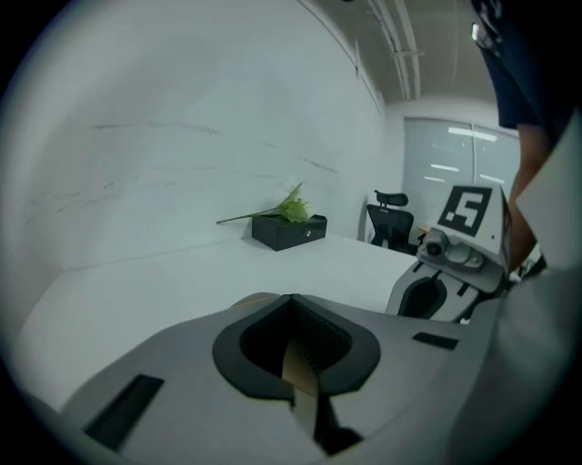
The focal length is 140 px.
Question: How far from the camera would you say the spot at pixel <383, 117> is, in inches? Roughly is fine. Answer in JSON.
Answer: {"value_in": 56}

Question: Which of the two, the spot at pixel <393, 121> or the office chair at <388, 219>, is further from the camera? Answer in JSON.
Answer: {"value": "spot at pixel <393, 121>"}

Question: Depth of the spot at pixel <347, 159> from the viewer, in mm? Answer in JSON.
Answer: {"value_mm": 822}

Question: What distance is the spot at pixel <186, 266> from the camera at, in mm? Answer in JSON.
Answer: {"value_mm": 252}

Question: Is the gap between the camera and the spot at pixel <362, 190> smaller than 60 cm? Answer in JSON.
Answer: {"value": false}

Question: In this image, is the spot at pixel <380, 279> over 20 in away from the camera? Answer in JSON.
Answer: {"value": false}

